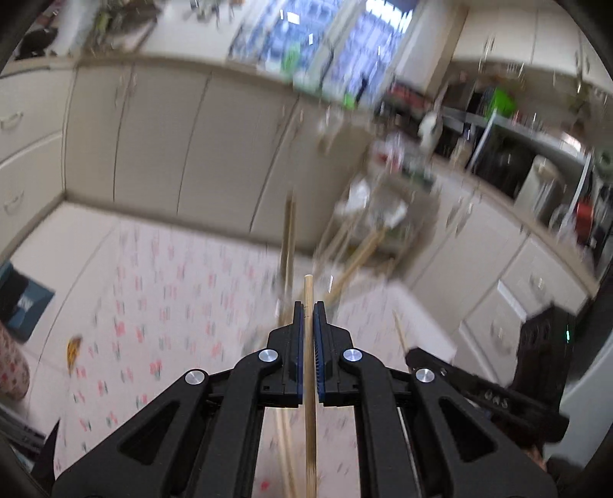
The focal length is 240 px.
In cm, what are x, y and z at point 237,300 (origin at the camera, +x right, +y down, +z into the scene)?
(-9.2, 7.0, 31.2)

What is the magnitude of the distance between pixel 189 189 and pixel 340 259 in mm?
741

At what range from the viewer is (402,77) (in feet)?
3.96

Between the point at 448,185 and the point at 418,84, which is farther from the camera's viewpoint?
the point at 418,84

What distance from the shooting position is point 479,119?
35.57 inches

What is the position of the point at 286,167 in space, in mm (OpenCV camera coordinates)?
(-80, -351, 971)

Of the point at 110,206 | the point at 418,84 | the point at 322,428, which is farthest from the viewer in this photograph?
the point at 418,84

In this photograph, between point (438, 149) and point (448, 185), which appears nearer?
point (448, 185)

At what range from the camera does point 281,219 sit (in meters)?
1.12

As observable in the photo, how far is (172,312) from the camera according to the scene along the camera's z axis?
249 mm

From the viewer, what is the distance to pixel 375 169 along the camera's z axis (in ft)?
2.78

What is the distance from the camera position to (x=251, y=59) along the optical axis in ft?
3.53

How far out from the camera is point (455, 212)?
89.2 centimetres

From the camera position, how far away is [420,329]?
695mm

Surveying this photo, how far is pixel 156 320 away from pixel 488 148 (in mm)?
1507

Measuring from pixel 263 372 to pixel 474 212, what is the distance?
3.417 ft

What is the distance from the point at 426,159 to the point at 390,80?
2.790ft
